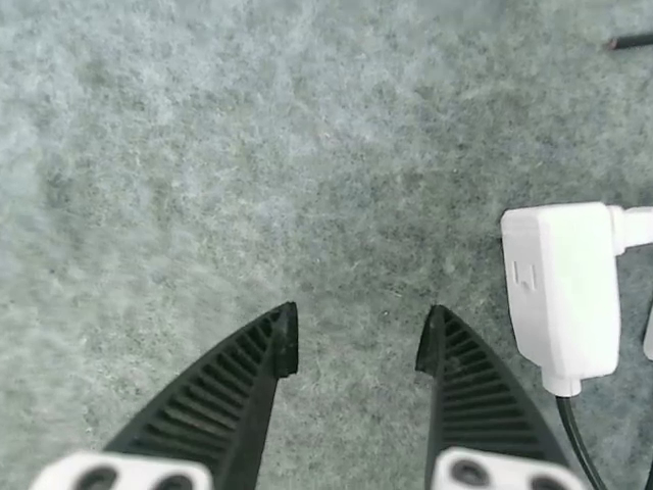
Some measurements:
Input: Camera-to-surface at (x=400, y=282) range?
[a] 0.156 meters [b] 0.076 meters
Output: a
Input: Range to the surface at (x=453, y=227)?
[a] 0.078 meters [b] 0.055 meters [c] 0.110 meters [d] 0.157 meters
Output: d
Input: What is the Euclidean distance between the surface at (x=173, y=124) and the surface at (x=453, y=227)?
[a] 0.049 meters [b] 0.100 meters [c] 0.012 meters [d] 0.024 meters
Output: b
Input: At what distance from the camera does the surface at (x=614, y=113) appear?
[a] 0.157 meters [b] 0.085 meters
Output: a
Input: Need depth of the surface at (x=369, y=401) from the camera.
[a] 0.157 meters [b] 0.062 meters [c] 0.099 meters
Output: a
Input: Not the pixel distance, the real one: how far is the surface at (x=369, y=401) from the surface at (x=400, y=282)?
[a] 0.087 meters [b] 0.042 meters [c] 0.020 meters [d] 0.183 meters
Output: b
